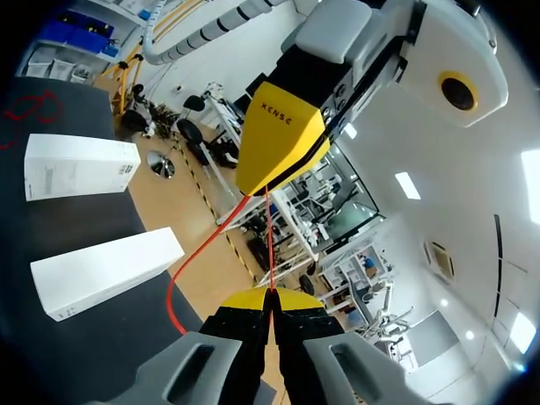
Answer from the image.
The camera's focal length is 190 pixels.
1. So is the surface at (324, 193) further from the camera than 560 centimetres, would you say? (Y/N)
N
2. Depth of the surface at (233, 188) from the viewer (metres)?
3.048 metres
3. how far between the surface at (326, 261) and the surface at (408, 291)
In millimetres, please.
2504 millimetres
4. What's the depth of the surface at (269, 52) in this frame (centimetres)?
245.0 centimetres
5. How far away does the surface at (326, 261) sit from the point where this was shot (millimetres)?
4472 millimetres
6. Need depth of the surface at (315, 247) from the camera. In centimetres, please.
164.4 centimetres
